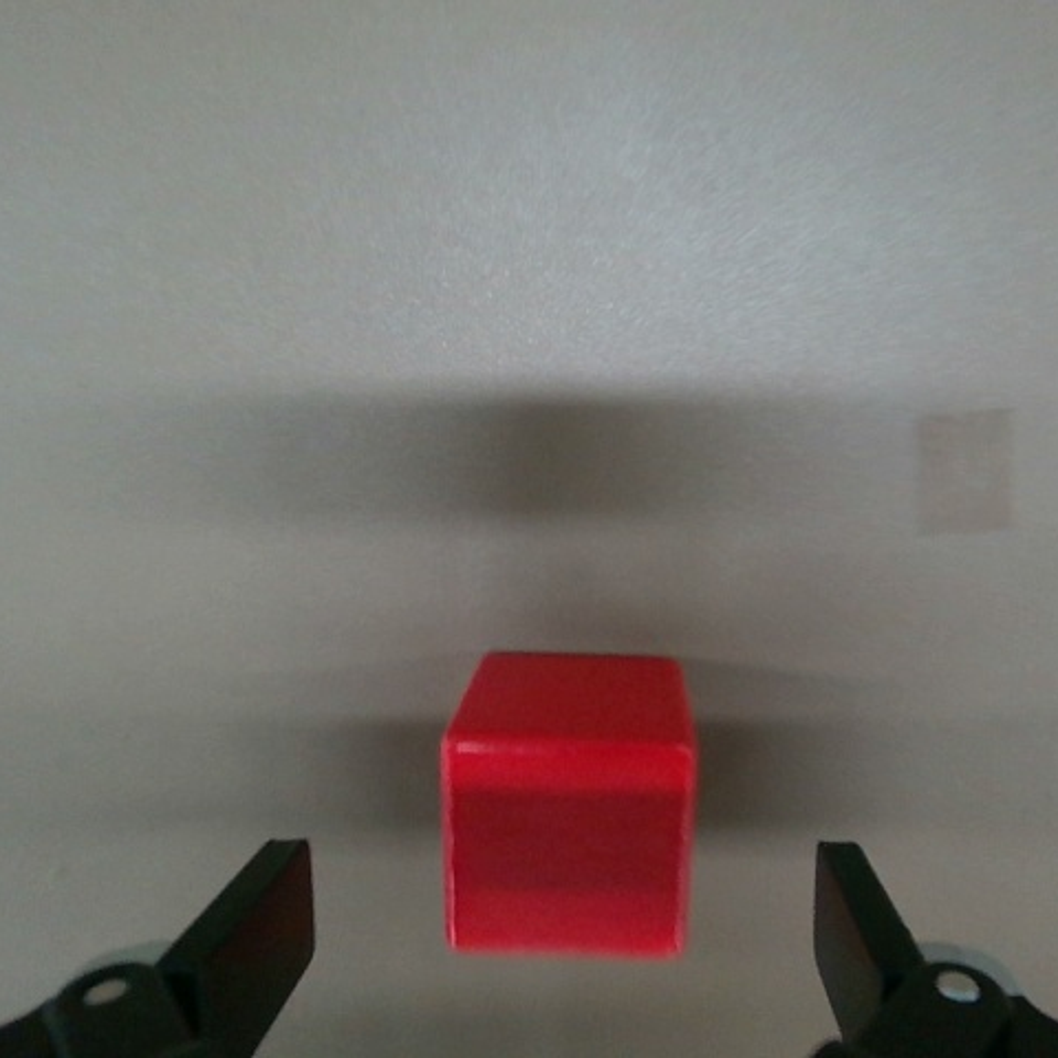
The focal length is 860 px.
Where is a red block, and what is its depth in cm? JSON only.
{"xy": [565, 748], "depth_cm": 17.0}
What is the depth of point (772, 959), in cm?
24.2
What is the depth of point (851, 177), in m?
0.193
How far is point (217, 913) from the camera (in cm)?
12.2
